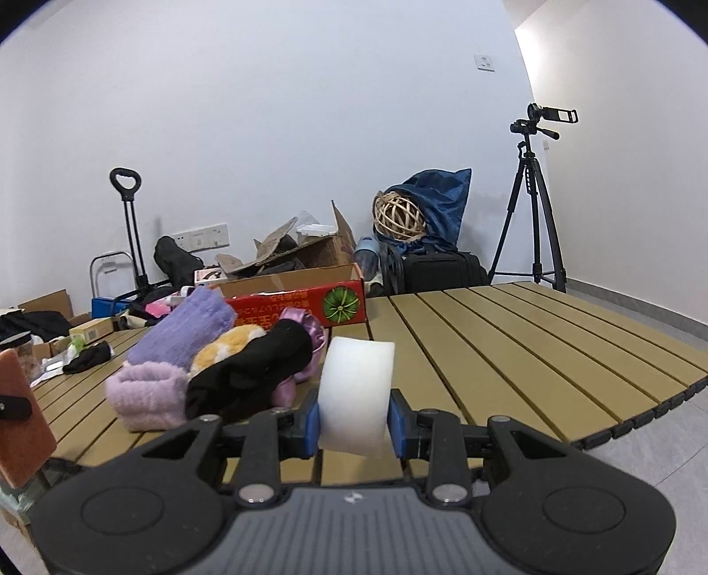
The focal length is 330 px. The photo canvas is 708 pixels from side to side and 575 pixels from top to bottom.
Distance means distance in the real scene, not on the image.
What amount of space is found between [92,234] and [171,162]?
54.9 cm

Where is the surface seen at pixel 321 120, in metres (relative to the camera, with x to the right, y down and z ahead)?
(-0.139, -0.795, 1.143)

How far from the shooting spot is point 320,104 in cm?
112.3

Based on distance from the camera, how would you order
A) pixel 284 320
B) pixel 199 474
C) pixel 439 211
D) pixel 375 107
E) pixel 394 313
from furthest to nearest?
pixel 375 107
pixel 439 211
pixel 394 313
pixel 284 320
pixel 199 474

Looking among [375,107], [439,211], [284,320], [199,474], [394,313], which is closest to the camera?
[199,474]

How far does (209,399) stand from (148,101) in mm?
1580

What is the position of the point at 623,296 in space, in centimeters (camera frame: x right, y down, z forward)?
(195.4, -16.6, 180.7)

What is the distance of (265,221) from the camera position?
1.24 m

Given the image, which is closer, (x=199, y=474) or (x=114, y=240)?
(x=199, y=474)

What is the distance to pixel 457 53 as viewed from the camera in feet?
3.50

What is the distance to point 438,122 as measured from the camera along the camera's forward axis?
1158 mm

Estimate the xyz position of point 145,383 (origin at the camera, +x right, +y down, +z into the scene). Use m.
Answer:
(-0.191, 0.058, 0.250)

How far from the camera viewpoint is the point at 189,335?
1.179 ft

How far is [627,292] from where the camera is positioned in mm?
1740

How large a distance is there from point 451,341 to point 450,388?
0.12 meters

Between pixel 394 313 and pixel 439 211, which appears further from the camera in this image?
pixel 439 211

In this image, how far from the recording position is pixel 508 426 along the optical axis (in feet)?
0.28

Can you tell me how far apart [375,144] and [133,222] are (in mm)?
983

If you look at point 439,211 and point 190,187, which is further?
point 190,187

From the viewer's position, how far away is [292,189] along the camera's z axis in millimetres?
1212

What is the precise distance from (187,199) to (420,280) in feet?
3.35

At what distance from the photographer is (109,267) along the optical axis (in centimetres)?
122.4

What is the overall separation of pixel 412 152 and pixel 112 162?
1.38 m
